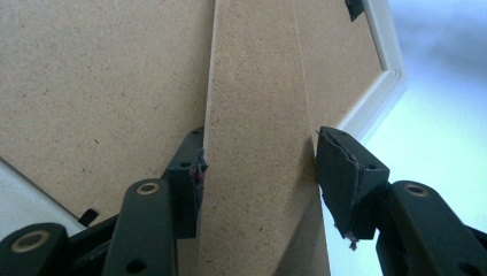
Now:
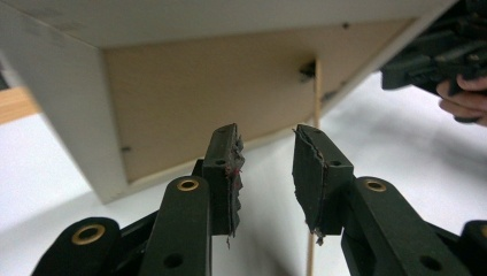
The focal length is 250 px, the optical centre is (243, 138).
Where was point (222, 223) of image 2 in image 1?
on the gripper
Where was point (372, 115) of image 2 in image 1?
[412, 21]
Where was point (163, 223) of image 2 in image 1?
on the gripper
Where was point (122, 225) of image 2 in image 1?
hidden
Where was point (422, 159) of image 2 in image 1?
out of view
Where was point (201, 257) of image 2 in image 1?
on the gripper
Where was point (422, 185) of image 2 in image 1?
out of view
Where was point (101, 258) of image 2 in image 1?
on the gripper
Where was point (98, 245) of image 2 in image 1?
on the gripper
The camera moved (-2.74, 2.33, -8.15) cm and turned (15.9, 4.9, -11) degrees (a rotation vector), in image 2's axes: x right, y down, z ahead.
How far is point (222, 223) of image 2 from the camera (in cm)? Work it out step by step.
Match in image 1: it moves with the camera, so can't triangulate
Depth ≈ 8.1 cm
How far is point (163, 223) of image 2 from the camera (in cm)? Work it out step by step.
Match in image 1: it moves with the camera, so can't triangulate
Depth ≈ 5.8 cm
